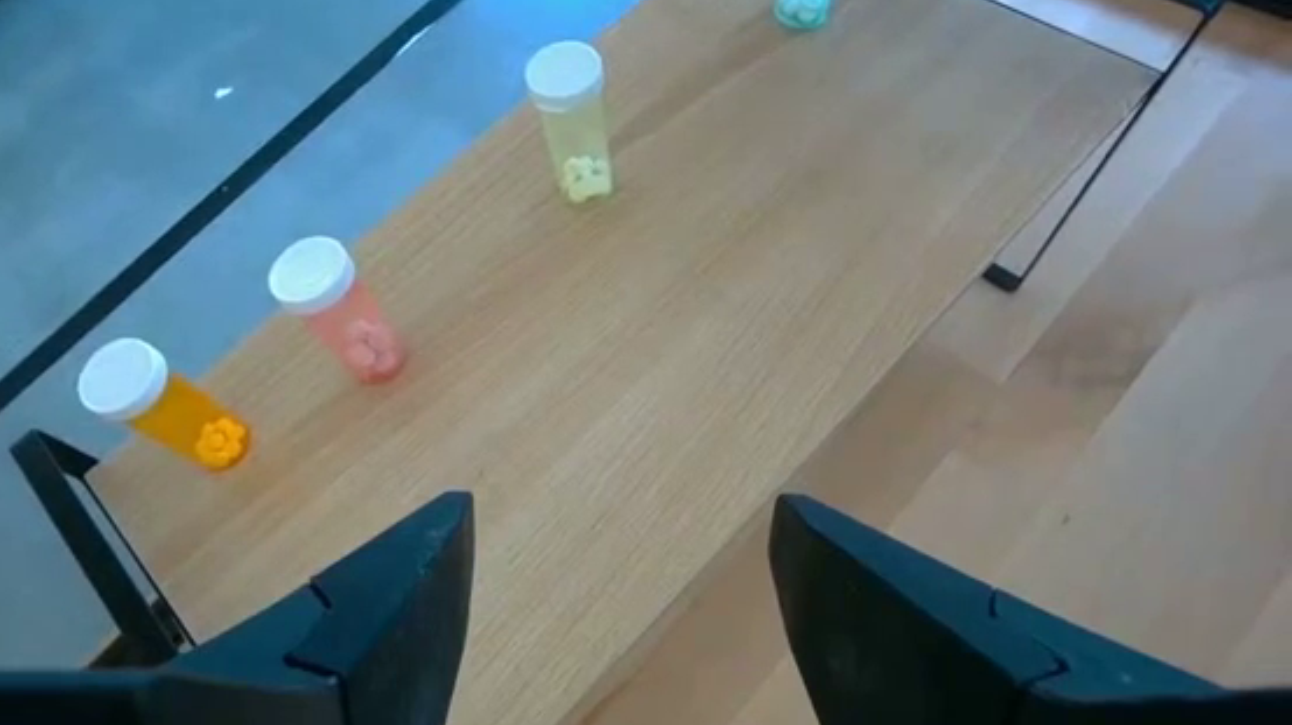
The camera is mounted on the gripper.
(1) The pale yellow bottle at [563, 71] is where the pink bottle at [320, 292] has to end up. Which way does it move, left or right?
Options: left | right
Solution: right
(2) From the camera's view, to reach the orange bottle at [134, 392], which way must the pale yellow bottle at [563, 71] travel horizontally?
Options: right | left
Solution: left
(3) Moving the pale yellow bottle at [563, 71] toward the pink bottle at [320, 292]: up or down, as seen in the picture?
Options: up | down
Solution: down
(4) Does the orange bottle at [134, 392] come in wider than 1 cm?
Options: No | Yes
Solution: Yes
